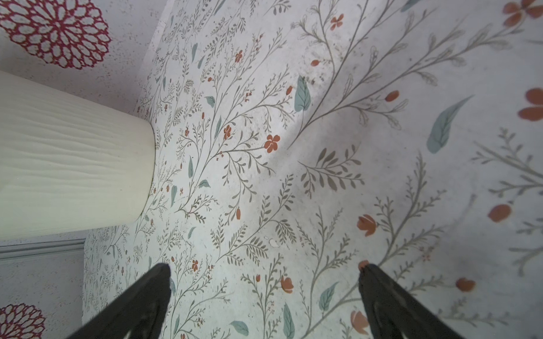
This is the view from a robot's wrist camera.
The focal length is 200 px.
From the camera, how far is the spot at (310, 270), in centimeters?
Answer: 15.5 centimeters
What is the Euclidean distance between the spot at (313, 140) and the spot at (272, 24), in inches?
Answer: 5.4 inches
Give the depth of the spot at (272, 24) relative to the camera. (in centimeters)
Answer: 21.1 centimeters
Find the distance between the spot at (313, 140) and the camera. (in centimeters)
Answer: 16.5 centimeters
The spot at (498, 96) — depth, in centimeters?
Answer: 10.0 centimeters
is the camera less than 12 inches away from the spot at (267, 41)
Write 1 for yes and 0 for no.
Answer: 1
